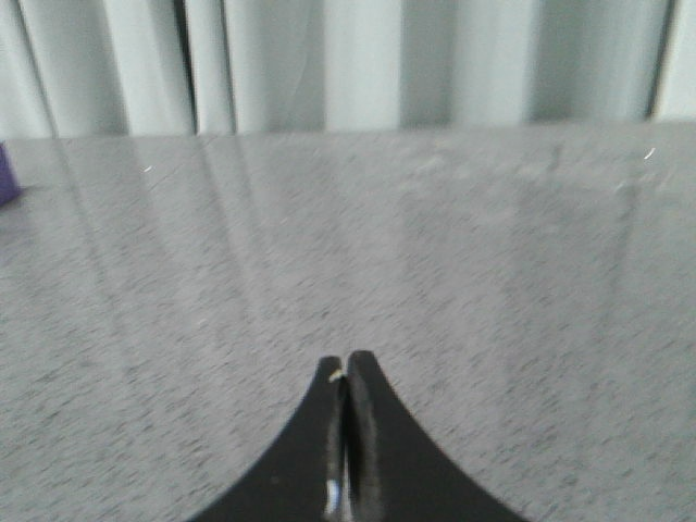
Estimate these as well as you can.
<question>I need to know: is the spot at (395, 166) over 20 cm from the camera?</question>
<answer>Yes</answer>
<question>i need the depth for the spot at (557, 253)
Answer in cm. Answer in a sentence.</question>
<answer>The spot at (557, 253) lies at roughly 37.9 cm from the camera.</answer>
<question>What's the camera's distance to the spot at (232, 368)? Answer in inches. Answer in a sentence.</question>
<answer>The distance from the camera to the spot at (232, 368) is 11.7 in.</answer>
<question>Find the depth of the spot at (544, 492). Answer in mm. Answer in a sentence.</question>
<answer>The spot at (544, 492) has a depth from the camera of 211 mm.</answer>
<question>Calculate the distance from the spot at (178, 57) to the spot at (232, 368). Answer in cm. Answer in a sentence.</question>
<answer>distance from the spot at (178, 57) to the spot at (232, 368) is roughly 55.7 cm</answer>
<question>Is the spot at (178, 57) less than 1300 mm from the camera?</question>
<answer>Yes</answer>
